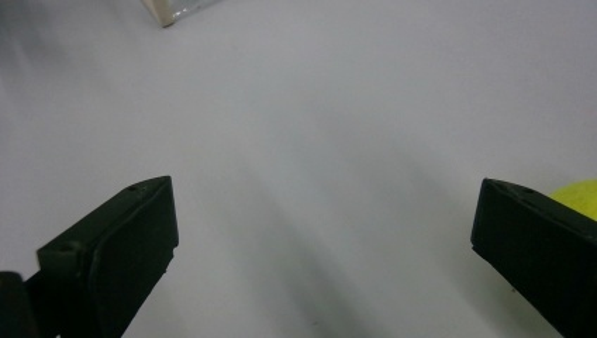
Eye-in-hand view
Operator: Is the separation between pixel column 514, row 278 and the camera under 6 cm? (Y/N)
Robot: N.
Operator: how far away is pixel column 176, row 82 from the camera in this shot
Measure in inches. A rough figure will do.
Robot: 9 in from the camera.
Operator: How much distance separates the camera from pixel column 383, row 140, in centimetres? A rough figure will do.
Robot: It's roughly 19 cm from the lens.
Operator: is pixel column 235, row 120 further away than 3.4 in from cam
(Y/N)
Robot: Y.
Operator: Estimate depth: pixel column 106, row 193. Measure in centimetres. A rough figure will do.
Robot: Approximately 19 cm.
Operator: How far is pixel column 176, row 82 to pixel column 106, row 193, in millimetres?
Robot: Straight line: 92 mm.
